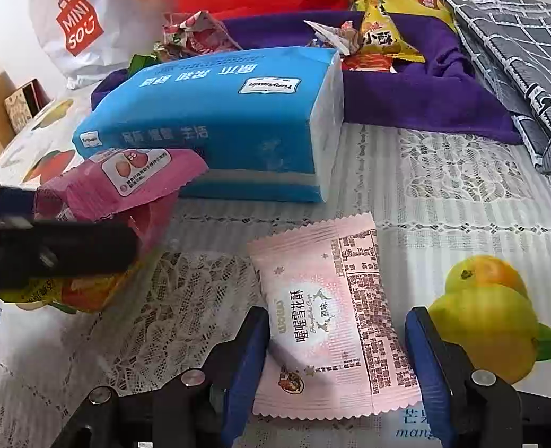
Along the viewing direction, how far away is the spot at (x=463, y=257)? Answer in mm.
The spot at (x=463, y=257) sits about 130 mm away.
So how far away from us is the spot at (x=73, y=165) in this picture? Answer in mm.
262 mm, roughly.
I want to know how far the spot at (x=409, y=18) is from the camera. Answer in mm.
Approximately 299 mm.
What's the depth to the spot at (x=540, y=445)? Answer in mm.
The camera is 46 mm from the spot at (x=540, y=445).
How much distance separates the camera from the spot at (x=222, y=427)? Answer in mm.
I'd say 66 mm.
Please tell me the depth of the spot at (x=123, y=114) as seen from the camera. Answer in mm.
Looks like 164 mm.
How far is it from the spot at (x=222, y=427) over to the spot at (x=528, y=49)? Answer in mm.
Straight line: 397 mm.
